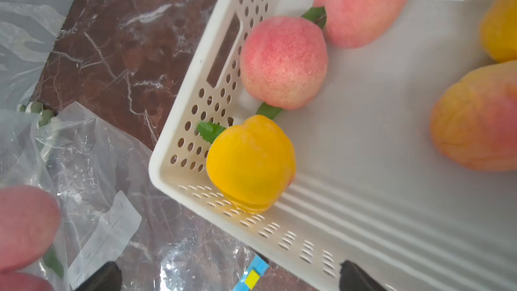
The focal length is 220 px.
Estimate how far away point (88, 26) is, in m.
0.41
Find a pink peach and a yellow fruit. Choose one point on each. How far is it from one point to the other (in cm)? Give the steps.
Pink peach: at (283, 63), depth ≈ 17.1 cm
Yellow fruit: at (251, 164), depth ≈ 16.5 cm
Offset across the image ≈ 7.7 cm
Depth offset = 17.1 - 16.5 = 0.6 cm
Straight-line distance = √(offset across the image² + depth offset²) = √(7.7² + 0.6²) = 7.7 cm
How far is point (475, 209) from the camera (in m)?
0.17
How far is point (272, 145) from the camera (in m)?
0.17
